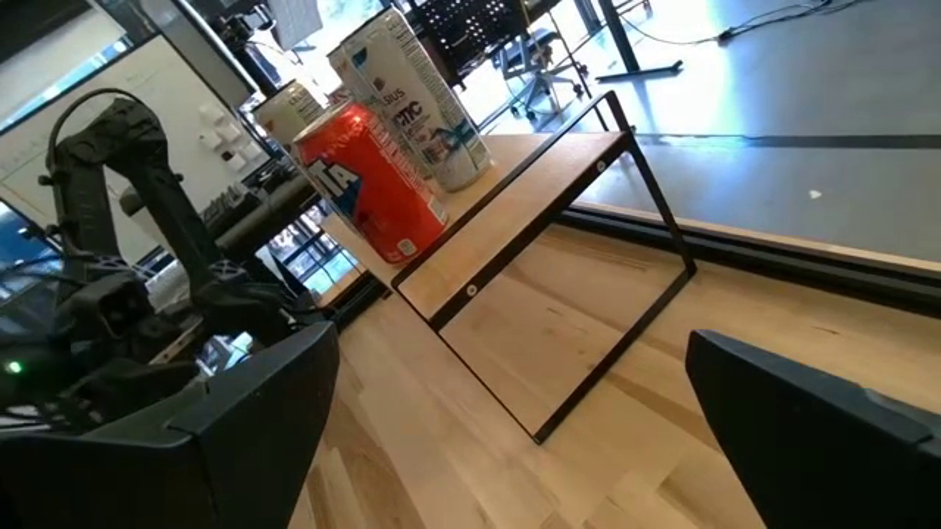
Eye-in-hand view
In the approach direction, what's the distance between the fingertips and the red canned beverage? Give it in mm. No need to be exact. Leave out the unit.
240

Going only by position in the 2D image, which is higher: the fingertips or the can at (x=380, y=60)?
the can at (x=380, y=60)

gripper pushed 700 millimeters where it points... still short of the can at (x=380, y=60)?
no

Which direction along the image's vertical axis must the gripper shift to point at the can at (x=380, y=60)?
up

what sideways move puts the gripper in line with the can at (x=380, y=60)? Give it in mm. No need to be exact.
89 to the left

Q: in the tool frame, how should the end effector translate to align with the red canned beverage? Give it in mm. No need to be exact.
93 to the left, 1 up

